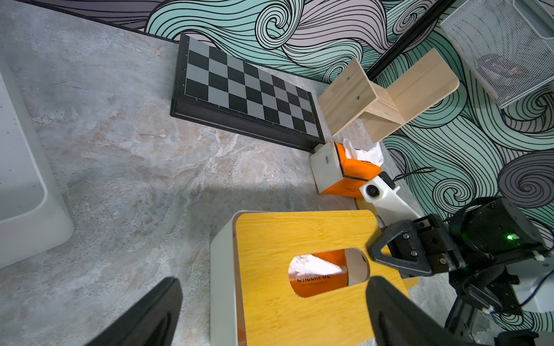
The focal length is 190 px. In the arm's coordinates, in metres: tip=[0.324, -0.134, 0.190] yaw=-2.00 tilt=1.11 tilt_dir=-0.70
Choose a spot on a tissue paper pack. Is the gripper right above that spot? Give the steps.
Tissue paper pack: pixel (317, 276)
Spot straight below the gripper: (199, 300)
Offset right in the picture ≈ 0.112 m
Offset up in the picture ≈ 0.022 m
Picture right, in the arm's axes = (cos(yaw), sin(yaw)) = (cos(-2.00), sin(-2.00)) = (-0.416, -0.909)
Picture up, in the arm's axes = (-sin(yaw), cos(yaw)) = (0.909, -0.416)
Move = offset right × picture right + offset up × picture up = 0.112 × (-0.416, -0.909) + 0.022 × (0.909, -0.416) = (-0.027, -0.111) m
Target = tip + move = (0.324, -0.134) + (-0.027, -0.111) = (0.297, -0.245) m
Distance to move = √((-0.027)² + (-0.111)²) = 0.114 m
Lined up (within 0.02 m)? 0.114 ≥ 0.02, so no
